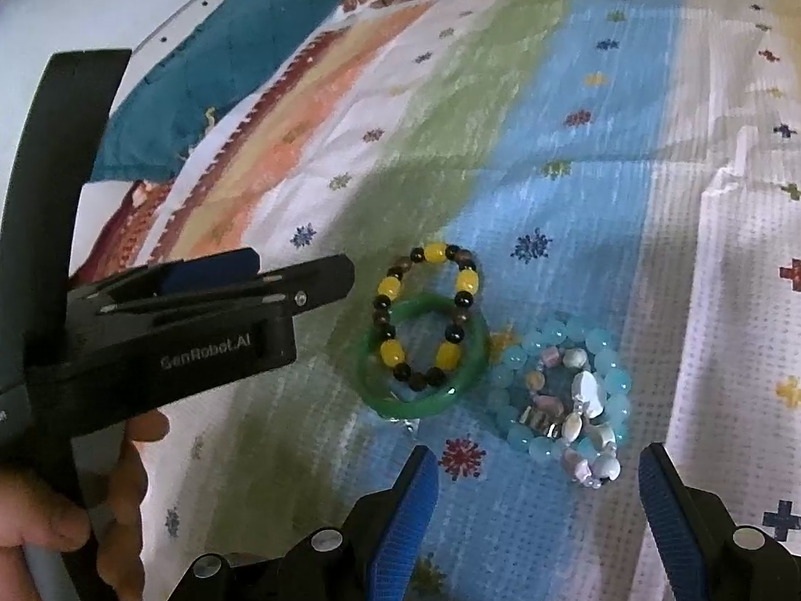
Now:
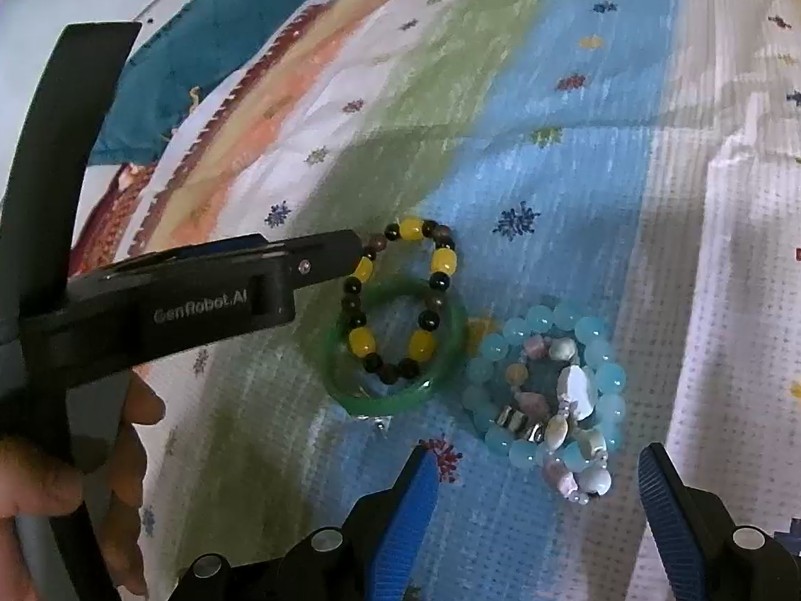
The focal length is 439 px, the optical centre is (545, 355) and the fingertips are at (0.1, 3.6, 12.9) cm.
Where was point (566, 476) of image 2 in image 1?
[581, 463]
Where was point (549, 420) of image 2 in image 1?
[565, 418]
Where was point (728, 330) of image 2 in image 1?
[719, 339]
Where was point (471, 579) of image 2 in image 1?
[494, 563]
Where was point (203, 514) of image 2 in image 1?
[231, 512]
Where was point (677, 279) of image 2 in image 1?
[674, 296]
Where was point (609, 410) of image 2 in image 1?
[617, 410]
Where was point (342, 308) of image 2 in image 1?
[372, 322]
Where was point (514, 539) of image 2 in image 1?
[533, 525]
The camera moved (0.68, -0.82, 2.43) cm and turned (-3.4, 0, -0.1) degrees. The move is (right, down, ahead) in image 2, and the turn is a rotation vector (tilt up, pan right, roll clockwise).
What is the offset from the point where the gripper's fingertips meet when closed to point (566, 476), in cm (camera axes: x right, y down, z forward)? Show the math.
Match in image 1: (581, 463)
Lens distortion: small
Without the rotation = (581, 463) rotated by (3.4, 0, 0.1) degrees = (580, 436)
Parallax in y = 436 - 476 = -40 px
Pixels from centre = 436 - 355 = 81 px
Depth = (focal length * move down - pixels from centre * move ahead) / parallax = (439 * (-0.82) - 81 * 2.43) / (-40) = (-359.98 - 196.83) / (-40) = -556.81 / (-40) = 13.9 cm
Right of the camera = (x - centre x) * depth / focal length = (566 - 545) * 13.9 / 439 = 0.7 cm
Down from the camera = (y - centre y) * depth / focal length = (476 - 355) * 13.9 / 439 = 3.8 cm
Offset = (right, down, depth) - fingertips = (0.7, 3.8, 13.9) - (0.1, 3.6, 12.9) = (0.6, 0.2, 1.0) cm
Between the fingers? maybe
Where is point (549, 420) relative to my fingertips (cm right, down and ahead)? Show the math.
Match in image 1: (565, 418)
Lens distortion: small
Without the rotation = (565, 418) rotated by (3.4, 0, 0.1) degrees = (565, 392)
Parallax in y = 392 - 420 = -28 px
Pixels from centre = 392 - 355 = 37 px
Depth = (focal length * move down - pixels from centre * move ahead) / parallax = (439 * (-0.82) - 37 * 2.43) / (-28) = (-359.98 - 89.91) / (-28) = -449.89 / (-28) = 16.1 cm
Right of the camera = (x - centre x) * depth / focal length = (549 - 545) * 16.1 / 439 = 0.1 cm
Down from the camera = (y - centre y) * depth / focal length = (420 - 355) * 16.1 / 439 = 2.4 cm
Offset = (right, down, depth) - fingertips = (0.1, 2.4, 16.1) - (0.1, 3.6, 12.9) = (0.0, -1.2, 3.2) cm
Between the fingers? no
